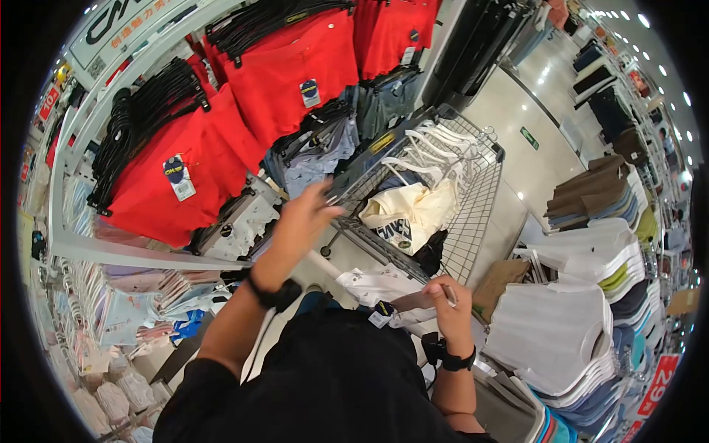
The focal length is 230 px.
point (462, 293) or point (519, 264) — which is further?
point (519, 264)

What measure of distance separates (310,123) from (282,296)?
0.463m

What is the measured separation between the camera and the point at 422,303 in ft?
1.155

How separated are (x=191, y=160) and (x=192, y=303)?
56.2 centimetres

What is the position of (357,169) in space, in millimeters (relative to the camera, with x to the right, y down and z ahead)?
(-29, -245, 1067)

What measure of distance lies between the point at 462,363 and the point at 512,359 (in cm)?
78.3

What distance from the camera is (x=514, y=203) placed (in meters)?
1.576

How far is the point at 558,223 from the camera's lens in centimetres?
124.2

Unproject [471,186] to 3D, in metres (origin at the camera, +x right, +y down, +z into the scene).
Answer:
(0.534, -0.167, 1.027)

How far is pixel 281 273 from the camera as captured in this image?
31.2 cm

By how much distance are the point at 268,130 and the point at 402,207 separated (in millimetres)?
572

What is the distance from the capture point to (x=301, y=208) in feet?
1.063

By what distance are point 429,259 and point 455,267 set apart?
0.136 metres

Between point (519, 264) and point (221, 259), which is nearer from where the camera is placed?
point (221, 259)

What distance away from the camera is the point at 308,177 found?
0.770 metres

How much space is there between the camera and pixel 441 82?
139.2cm

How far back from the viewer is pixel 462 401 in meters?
0.295

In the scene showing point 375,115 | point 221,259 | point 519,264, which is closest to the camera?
point 221,259

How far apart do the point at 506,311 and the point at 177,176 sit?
1371 mm

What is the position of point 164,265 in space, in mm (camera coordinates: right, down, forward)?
(-664, 151, 527)

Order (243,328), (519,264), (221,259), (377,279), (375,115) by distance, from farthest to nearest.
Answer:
(519,264)
(375,115)
(221,259)
(377,279)
(243,328)

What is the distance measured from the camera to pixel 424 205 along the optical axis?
36.06 inches

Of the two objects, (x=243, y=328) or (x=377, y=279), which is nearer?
(x=243, y=328)
